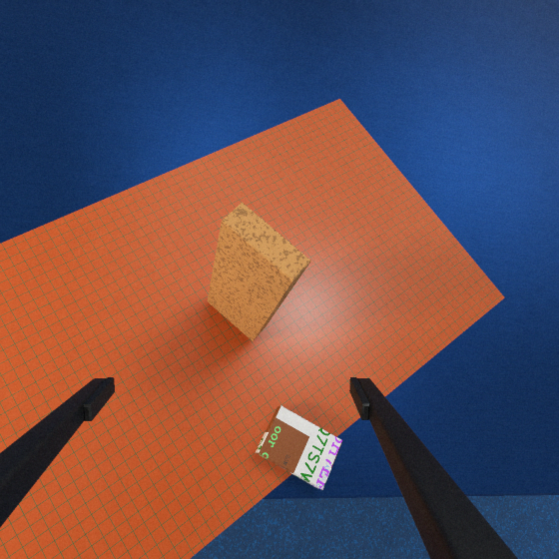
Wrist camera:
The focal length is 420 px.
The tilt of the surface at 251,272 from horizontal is 90°.
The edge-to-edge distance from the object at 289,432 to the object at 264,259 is 64 mm.
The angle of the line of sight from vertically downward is 25°.
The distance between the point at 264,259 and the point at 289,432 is 180 mm.
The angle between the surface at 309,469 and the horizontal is 0°.
